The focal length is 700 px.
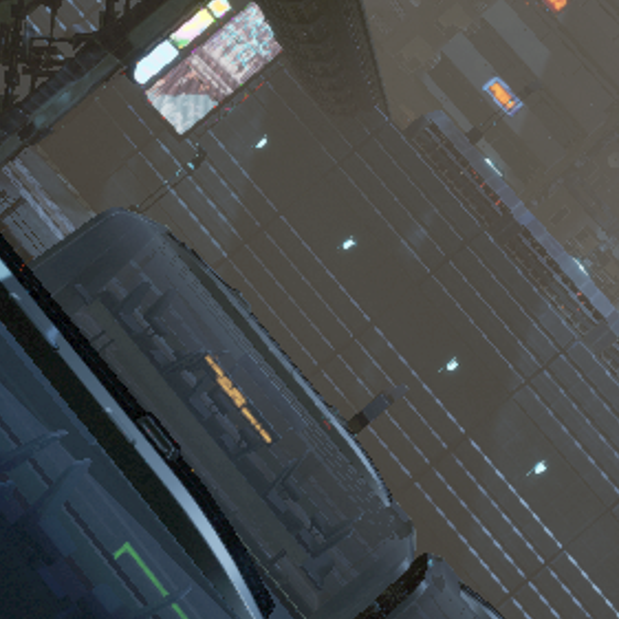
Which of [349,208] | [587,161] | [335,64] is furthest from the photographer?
[587,161]

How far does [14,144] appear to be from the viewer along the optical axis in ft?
60.3

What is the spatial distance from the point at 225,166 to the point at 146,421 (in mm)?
25332

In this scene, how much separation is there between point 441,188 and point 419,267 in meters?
3.43

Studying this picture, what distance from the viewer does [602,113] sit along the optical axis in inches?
1446

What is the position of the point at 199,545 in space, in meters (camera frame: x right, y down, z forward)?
(-0.85, 1.94, 6.04)

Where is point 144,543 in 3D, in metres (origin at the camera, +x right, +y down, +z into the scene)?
(-2.55, 3.78, 12.07)

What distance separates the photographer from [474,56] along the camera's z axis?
38.4m

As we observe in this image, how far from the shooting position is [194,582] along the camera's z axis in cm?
1185

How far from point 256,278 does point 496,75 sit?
1881 cm

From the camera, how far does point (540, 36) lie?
38052 mm

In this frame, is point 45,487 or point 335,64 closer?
point 45,487

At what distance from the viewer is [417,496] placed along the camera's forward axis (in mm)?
28178

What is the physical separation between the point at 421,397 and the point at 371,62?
13019 mm

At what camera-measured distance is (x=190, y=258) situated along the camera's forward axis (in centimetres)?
1334

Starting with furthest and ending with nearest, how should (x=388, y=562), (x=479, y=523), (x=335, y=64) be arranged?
(x=479, y=523)
(x=335, y=64)
(x=388, y=562)

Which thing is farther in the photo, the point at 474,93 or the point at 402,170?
the point at 474,93

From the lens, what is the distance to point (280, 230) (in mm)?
30039

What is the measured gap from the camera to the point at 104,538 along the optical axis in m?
12.2

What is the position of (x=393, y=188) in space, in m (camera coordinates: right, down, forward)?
(3.66, -5.07, 29.21)

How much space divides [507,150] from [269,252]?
53.3ft

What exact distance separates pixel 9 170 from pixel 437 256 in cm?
1586

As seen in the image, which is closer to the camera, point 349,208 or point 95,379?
point 95,379
